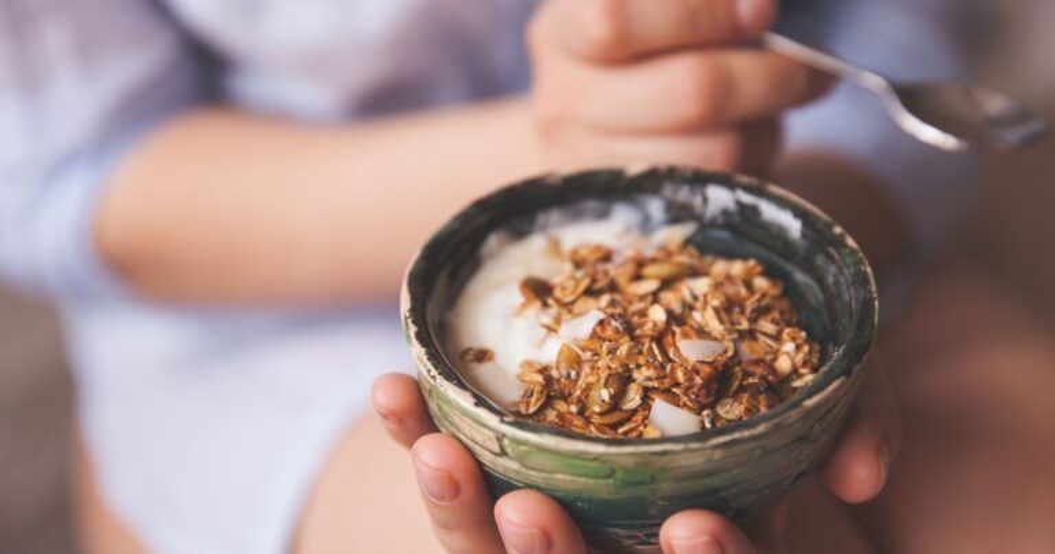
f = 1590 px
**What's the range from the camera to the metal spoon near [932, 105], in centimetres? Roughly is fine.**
It's 48 centimetres away.

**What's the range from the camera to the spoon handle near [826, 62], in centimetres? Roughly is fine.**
It's 48 centimetres away.

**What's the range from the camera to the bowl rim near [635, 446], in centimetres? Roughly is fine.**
It's 35 centimetres away.

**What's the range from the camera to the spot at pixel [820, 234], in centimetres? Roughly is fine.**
It's 41 centimetres away.

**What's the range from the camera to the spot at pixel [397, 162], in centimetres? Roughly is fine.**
It's 56 centimetres away.

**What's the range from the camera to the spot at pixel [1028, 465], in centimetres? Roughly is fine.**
It's 48 centimetres away.

